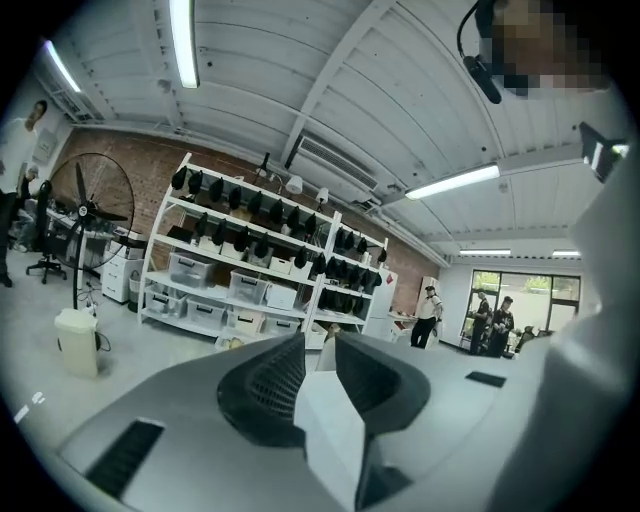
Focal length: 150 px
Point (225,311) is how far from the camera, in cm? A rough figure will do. 165 centimeters
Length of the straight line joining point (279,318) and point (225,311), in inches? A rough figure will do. 28 inches
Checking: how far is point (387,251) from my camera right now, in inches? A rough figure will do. 149 inches
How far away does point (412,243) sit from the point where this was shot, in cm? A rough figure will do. 394 centimeters
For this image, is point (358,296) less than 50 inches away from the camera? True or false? false
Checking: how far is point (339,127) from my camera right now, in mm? 1717 millimeters
